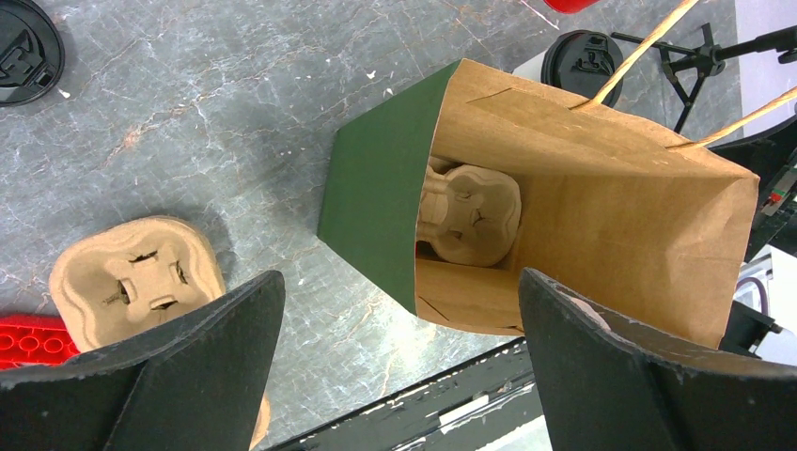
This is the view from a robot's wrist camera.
Question: Give me the side offset to the black lid located at (31, 46), measured from the fingertips.
Answer: Left 0.292 m

Question: What's the lateral misalignment of the bag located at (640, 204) relative to the jaws?
Answer: Right 0.180 m

Question: By how much should the gripper move forward to bring its tips level with the bag?
Answer: 0.124 m

